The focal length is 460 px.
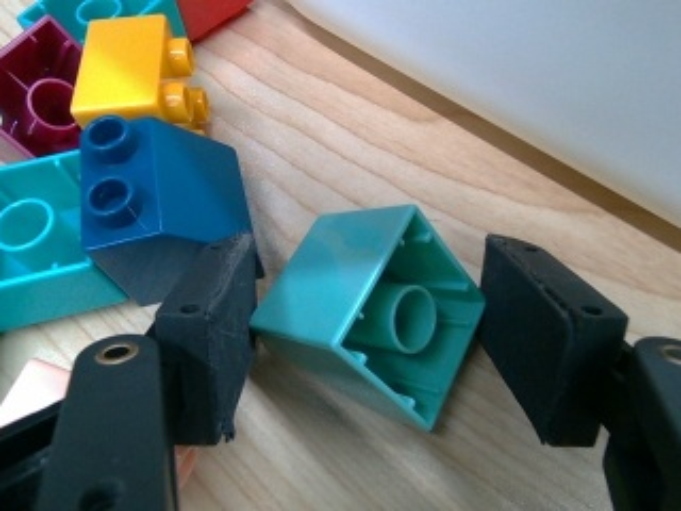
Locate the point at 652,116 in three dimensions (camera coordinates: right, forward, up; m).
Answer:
(0.061, 0.091, 0.027)

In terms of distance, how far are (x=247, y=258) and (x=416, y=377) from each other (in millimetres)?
39

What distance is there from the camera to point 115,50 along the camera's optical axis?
0.352 feet

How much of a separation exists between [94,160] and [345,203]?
60 millimetres

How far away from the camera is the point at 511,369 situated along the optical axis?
0.082m

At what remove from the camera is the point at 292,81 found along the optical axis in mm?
146

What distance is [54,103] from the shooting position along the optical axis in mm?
119

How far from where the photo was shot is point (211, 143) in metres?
0.111

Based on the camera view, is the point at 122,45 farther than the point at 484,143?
No

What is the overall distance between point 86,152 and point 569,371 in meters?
0.098

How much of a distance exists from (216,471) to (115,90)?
85 millimetres

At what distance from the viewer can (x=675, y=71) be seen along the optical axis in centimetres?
8.3

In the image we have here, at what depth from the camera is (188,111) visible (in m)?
0.111

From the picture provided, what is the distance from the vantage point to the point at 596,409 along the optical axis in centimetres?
7.0

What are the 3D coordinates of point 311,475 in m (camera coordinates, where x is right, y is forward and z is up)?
(-0.006, 0.093, -0.045)

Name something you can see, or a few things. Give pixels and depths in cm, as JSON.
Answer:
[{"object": "small teal brick", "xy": [339, 288], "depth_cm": 7.8}, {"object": "blue brick", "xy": [162, 192], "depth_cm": 9.2}]

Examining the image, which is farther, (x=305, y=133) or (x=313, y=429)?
(x=305, y=133)
